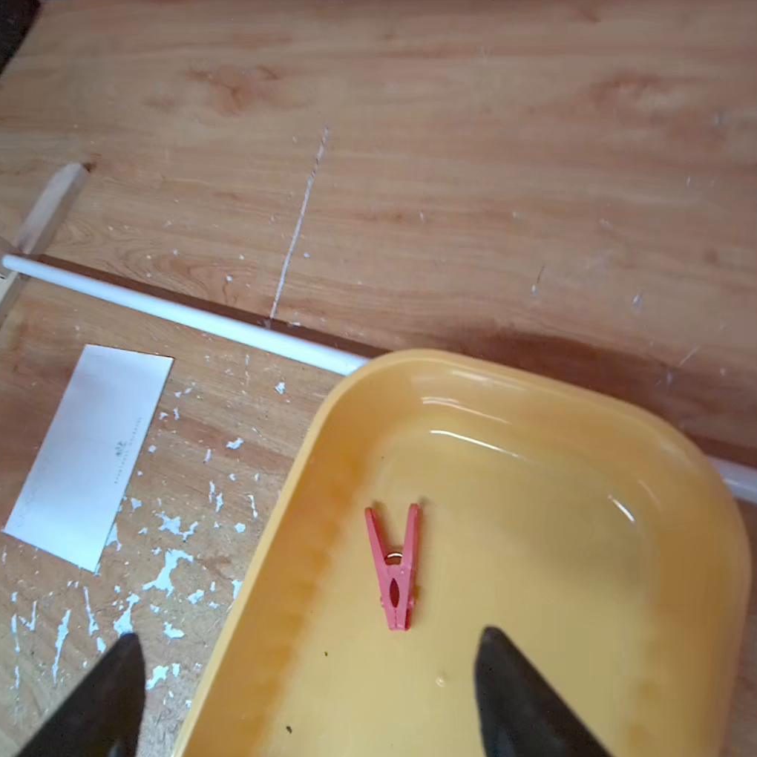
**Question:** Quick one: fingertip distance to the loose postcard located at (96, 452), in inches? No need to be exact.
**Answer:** 12

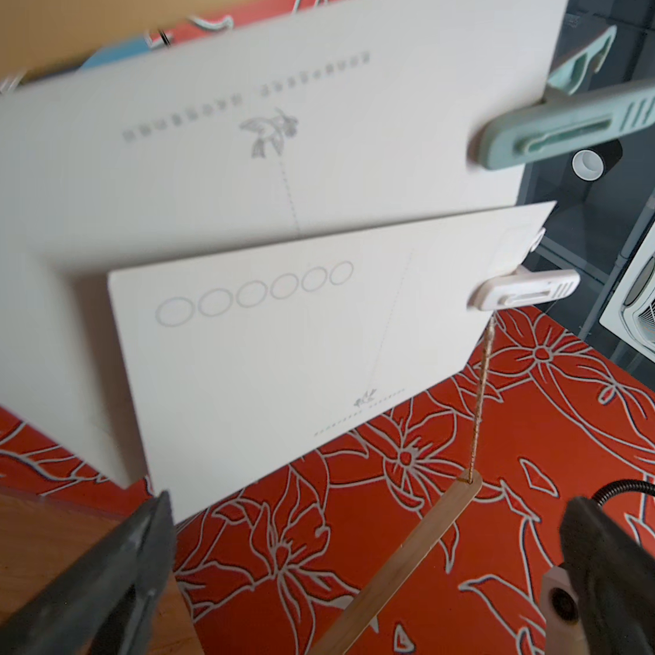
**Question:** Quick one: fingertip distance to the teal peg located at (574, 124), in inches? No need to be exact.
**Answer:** 4

